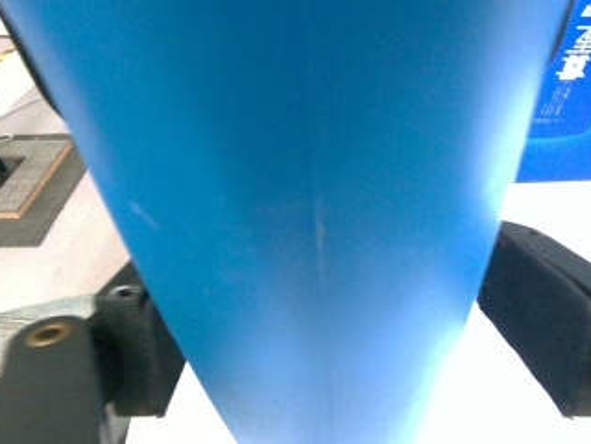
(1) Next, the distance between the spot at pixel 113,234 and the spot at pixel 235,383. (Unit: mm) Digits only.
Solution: 1256
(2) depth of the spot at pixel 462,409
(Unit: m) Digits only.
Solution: 0.194
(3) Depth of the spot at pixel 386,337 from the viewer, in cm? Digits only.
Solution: 5.8
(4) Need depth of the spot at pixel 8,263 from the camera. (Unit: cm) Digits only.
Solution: 112.9
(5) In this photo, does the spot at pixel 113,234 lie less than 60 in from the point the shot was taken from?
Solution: yes
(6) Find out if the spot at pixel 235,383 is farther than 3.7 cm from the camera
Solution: yes
